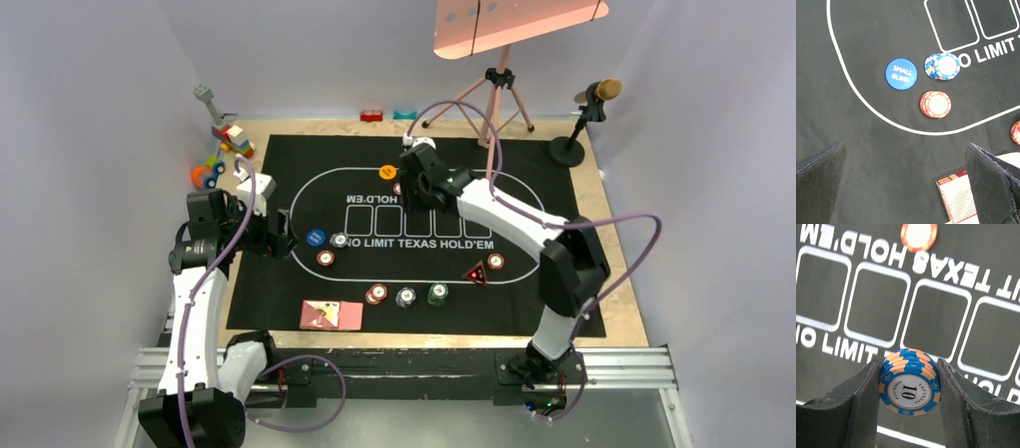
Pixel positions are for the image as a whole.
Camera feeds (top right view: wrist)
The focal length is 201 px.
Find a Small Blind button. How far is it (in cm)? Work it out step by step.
Pixel: (901, 74)
Edge pixels: (885, 74), (917, 74)
Size in pixels = 917 - 885 = 32 px
True size ~ 4.9 cm
Distance from the camera = focal length * true size / size in pixels = 201 * 4.9 / 32 = 30.8 cm
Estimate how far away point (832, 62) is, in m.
0.29
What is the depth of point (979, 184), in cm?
11.4
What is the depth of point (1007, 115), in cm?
33.6
